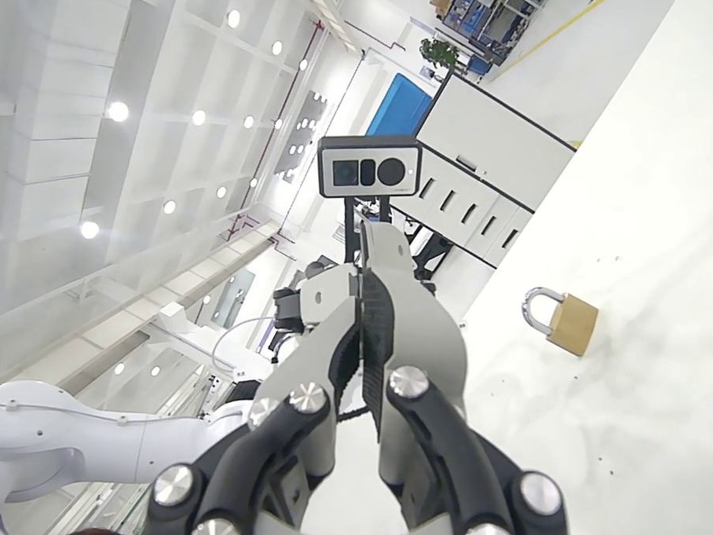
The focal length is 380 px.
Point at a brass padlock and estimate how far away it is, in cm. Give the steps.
Position in the image: (573, 320)
Edge pixels: (547, 339), (569, 295)
Apparent size = √((569 − 547)² + (339 − 295)²) = 49 px
Physical size ≈ 4.1 cm
Depth = focal length × physical size ÷ apparent size = 380 × 4.1 ÷ 49 = 31.8 cm
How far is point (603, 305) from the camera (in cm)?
30.5
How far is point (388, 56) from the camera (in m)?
5.774
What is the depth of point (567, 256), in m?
0.395
